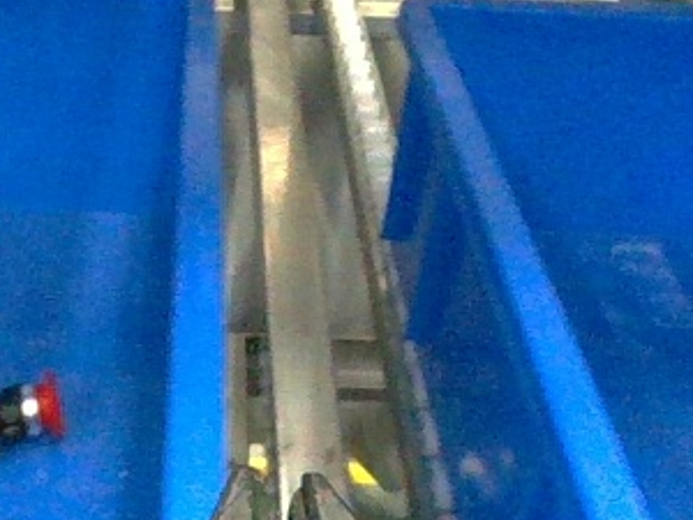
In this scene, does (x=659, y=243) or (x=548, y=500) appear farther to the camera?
(x=659, y=243)

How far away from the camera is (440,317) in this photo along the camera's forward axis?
52.6 centimetres

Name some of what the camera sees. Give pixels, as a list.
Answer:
- steel rail (259, 149)

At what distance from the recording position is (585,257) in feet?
2.314

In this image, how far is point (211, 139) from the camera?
0.479 meters

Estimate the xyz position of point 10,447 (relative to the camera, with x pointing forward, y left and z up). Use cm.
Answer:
(47.0, 17.9, -10.0)

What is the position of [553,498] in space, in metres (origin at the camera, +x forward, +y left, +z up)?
(0.344, -0.073, -0.086)

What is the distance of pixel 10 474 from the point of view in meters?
0.455

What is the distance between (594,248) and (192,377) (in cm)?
45.9

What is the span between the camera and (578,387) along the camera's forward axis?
0.341m

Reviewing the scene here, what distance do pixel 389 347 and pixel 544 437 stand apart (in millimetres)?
244

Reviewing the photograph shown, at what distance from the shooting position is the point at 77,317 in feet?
1.862

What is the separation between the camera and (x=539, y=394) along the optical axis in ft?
1.121

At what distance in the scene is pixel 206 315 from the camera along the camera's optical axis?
35.7 centimetres

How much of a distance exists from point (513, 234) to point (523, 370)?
0.075 meters

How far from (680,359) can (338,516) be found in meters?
0.584

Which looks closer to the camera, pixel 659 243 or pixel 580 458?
pixel 580 458
